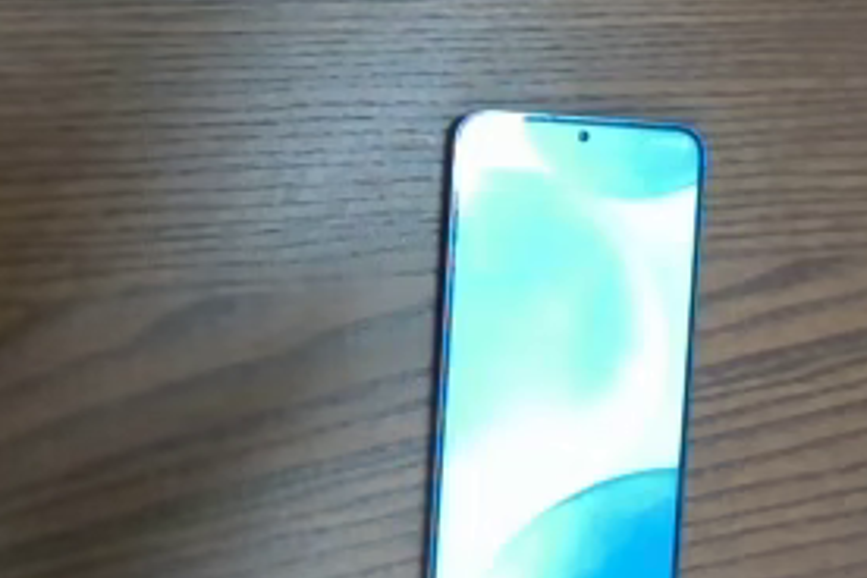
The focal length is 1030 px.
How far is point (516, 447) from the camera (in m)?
0.294
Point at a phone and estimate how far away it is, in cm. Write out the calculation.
Location: (576, 212)
Edges: (440, 380), (687, 397)
Apparent size = sqrt((687 - 440)^2 + (397 - 380)^2) = 248 px
True size: about 7.4 cm
Distance = focal length * true size / apparent size = 1030 * 7.4 / 248 = 30.7 cm
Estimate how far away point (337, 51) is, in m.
0.292
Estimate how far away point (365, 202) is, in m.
0.294
